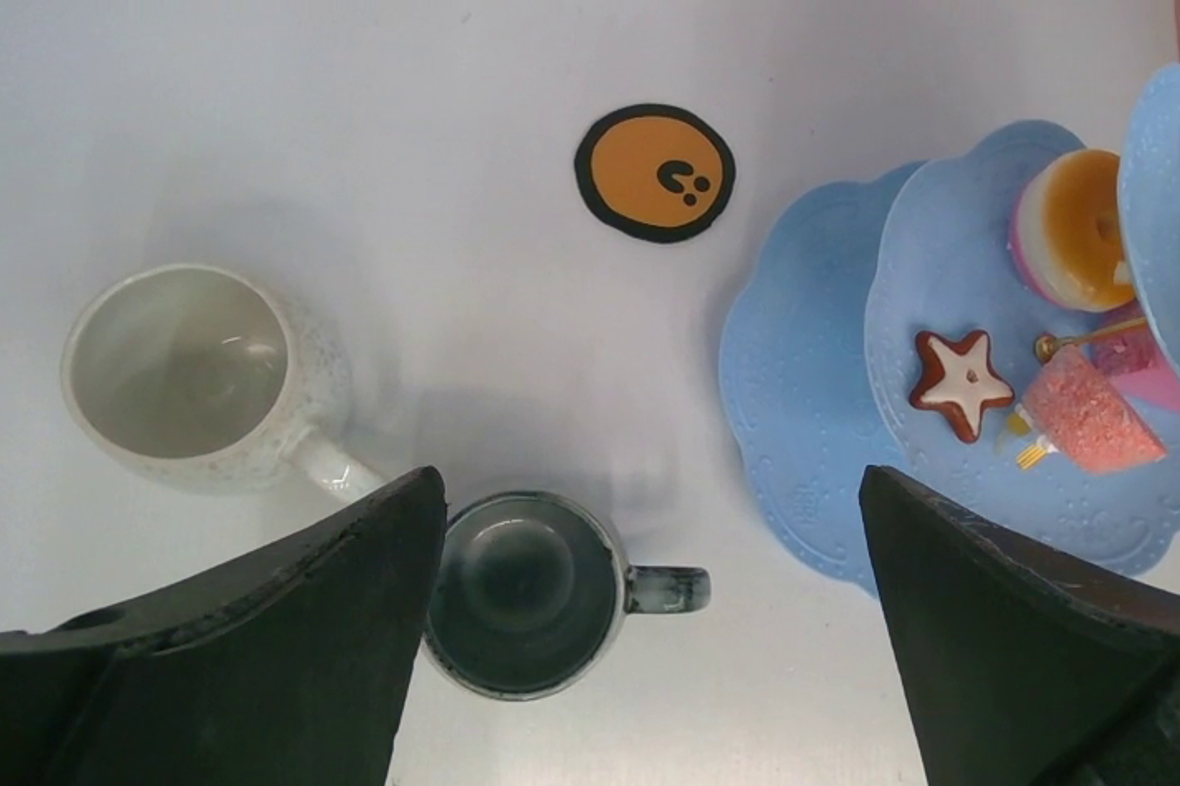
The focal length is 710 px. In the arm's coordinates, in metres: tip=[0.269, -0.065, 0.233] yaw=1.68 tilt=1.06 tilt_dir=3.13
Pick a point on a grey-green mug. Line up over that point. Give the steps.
Grey-green mug: pixel (537, 594)
Where the gripper would land: (580, 499)
Offset right in the image ≈ -0.012 m
Offset up in the image ≈ -0.045 m
Image right, in the arm's axes = (cos(yaw), sin(yaw)) = (cos(1.68), sin(1.68)) = (-0.109, 0.994)
Image up, in the arm's axes = (-sin(yaw), cos(yaw)) = (-0.994, -0.109)
Move = offset right × image right + offset up × image up = -0.012 × (-0.109, 0.994) + (-0.045) × (-0.994, -0.109) = (0.046, -0.007) m
Target = tip + move = (0.269, -0.065) + (0.046, -0.007) = (0.315, -0.072) m
Length of the move = √(0.046² + (-0.007)²) = 0.047 m
Lined up before moving (within 0.02 m)? 0.047 ≥ 0.02, so no
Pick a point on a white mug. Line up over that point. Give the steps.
White mug: pixel (206, 371)
Where the gripper would land: (580, 499)
Offset right in the image ≈ -0.167 m
Offset up in the image ≈ 0.060 m
Image right, in the arm's axes = (cos(yaw), sin(yaw)) = (cos(1.68), sin(1.68)) = (-0.109, 0.994)
Image up, in the arm's axes = (-sin(yaw), cos(yaw)) = (-0.994, -0.109)
Move = offset right × image right + offset up × image up = -0.167 × (-0.109, 0.994) + 0.060 × (-0.994, -0.109) = (-0.041, -0.173) m
Target = tip + move = (0.269, -0.065) + (-0.041, -0.173) = (0.228, -0.238) m
Length of the move = √((-0.041)² + (-0.173)²) = 0.178 m
Lined up before moving (within 0.02 m)? 0.178 ≥ 0.02, so no
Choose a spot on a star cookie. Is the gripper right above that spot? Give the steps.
Star cookie: pixel (962, 388)
Where the gripper would land: (580, 499)
Offset right in the image ≈ 0.155 m
Offset up in the image ≈ 0.046 m
Image right, in the arm's axes = (cos(yaw), sin(yaw)) = (cos(1.68), sin(1.68)) = (-0.109, 0.994)
Image up, in the arm's axes = (-sin(yaw), cos(yaw)) = (-0.994, -0.109)
Move = offset right × image right + offset up × image up = 0.155 × (-0.109, 0.994) + 0.046 × (-0.994, -0.109) = (-0.063, 0.149) m
Target = tip + move = (0.269, -0.065) + (-0.063, 0.149) = (0.206, 0.084) m
Length of the move = √((-0.063)² + 0.149²) = 0.162 m
Lined up (within 0.02 m)? 0.162 ≥ 0.02, so no
